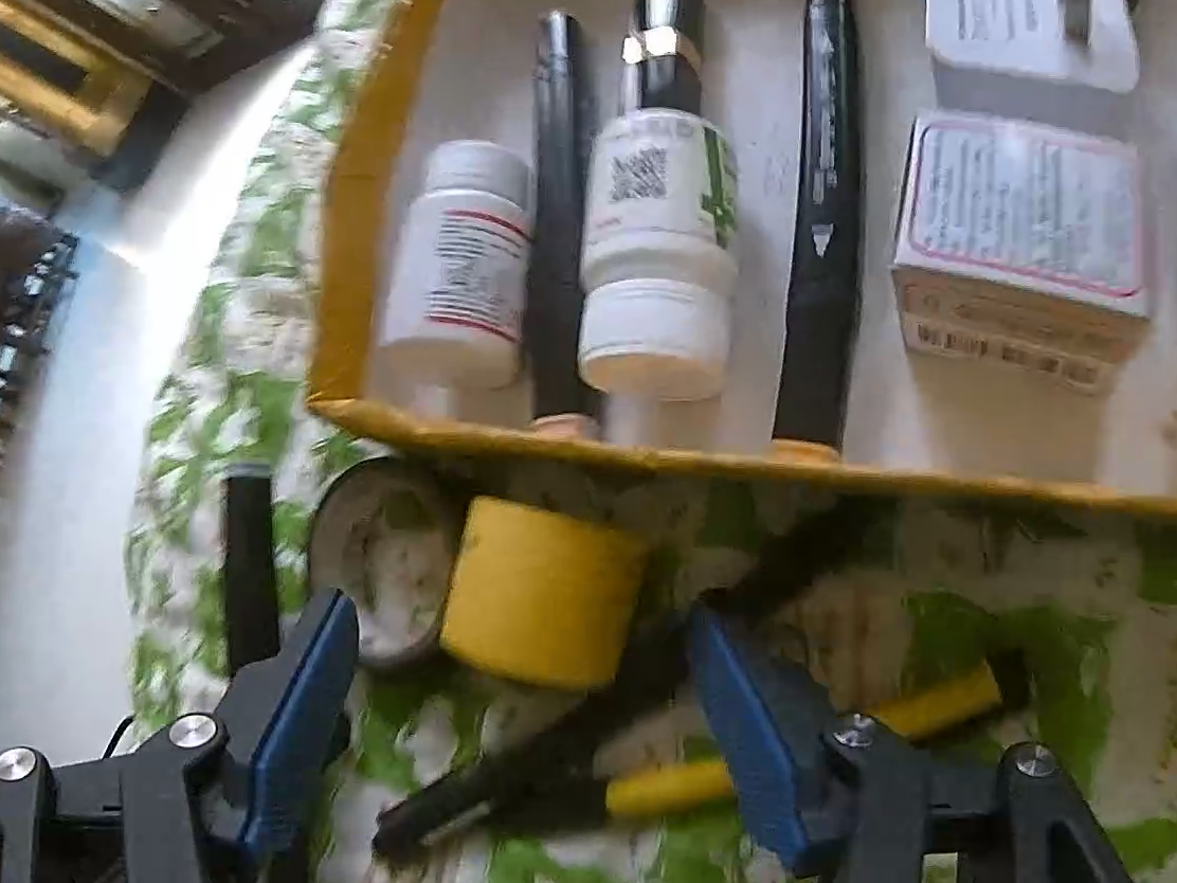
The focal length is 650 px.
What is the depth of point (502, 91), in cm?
20.0
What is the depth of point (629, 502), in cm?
14.5
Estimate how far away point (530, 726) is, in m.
0.14
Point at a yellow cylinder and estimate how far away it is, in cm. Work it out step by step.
Pixel: (544, 588)
Edges: (453, 575), (630, 621)
Apparent size = sqrt((630 - 453)^2 + (621 - 575)^2) = 183 px
Real size: about 3.7 cm
Distance = focal length * real size / apparent size = 650 * 3.7 / 183 = 13.1 cm
